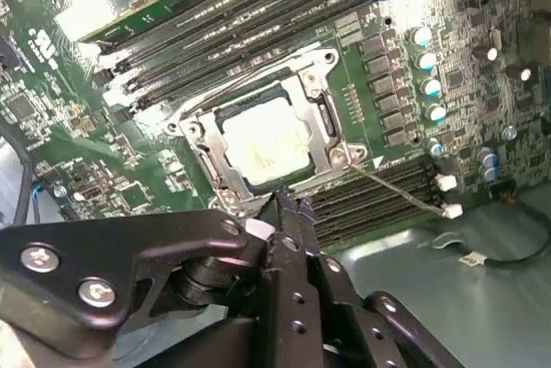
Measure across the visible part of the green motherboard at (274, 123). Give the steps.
Actual size ≈ 30.4 cm
Edges: (8, 123), (540, 123)
Size in the image = 540 - 8 = 532 px
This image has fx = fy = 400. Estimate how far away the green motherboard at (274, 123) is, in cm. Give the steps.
Distance = focal length * actual size / size in the image = 400 * 30.4 / 532 = 22.9 cm
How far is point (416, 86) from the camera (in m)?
0.21
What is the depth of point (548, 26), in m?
0.17
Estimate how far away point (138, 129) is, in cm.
23.0
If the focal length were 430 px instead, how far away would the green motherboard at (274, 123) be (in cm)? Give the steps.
Distance = focal length * actual size / size in the image = 430 * 30.4 / 532 = 24.6 cm
